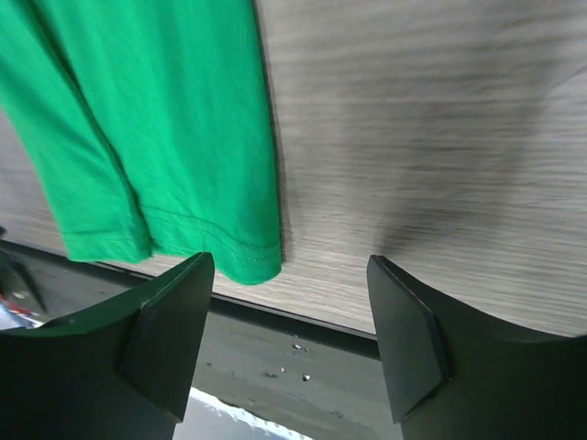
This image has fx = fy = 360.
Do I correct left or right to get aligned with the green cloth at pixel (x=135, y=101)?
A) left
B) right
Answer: A
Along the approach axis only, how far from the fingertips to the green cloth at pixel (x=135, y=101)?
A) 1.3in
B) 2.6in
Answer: B
